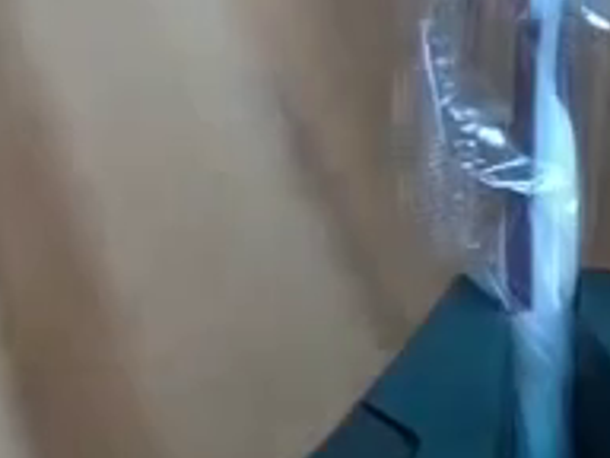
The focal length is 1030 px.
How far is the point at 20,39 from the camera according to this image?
140 millimetres

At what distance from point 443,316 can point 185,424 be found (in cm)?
4.5

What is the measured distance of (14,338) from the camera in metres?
0.13

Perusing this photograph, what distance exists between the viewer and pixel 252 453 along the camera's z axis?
12.3 centimetres

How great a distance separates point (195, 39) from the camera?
13.5 cm

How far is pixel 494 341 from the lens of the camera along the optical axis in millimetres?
85

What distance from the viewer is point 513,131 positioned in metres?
0.11

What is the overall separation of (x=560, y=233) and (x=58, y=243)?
0.209 ft

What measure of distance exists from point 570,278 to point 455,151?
0.078ft

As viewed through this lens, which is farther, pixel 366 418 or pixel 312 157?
pixel 312 157

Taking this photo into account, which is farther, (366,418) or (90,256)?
(90,256)

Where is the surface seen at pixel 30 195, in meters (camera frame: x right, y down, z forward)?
(-0.034, -0.005, 0.136)

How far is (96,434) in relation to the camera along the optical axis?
0.13 m

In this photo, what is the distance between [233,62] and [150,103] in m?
0.01

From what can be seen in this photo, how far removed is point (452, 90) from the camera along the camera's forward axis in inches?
4.73

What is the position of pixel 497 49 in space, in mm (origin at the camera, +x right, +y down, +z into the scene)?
(22, -21, 117)

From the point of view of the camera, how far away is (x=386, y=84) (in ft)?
0.42

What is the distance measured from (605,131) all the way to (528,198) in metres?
0.02

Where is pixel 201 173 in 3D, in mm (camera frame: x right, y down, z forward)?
(-12, -7, 131)

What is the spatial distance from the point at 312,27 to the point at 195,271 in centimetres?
3.4
